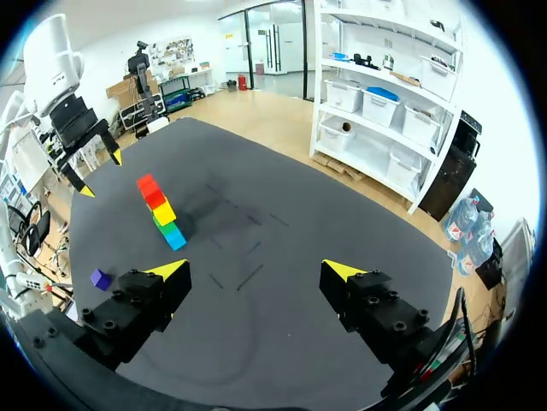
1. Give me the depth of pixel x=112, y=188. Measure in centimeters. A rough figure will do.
roughly 45 cm
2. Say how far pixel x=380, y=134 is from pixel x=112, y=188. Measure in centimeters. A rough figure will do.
roughly 198 cm
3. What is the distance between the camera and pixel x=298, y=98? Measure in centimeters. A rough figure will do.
roughly 310 cm
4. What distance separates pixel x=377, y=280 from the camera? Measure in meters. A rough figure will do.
roughly 0.07 m
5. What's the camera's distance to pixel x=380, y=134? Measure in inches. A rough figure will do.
roughly 55 in
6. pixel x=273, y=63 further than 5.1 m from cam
no
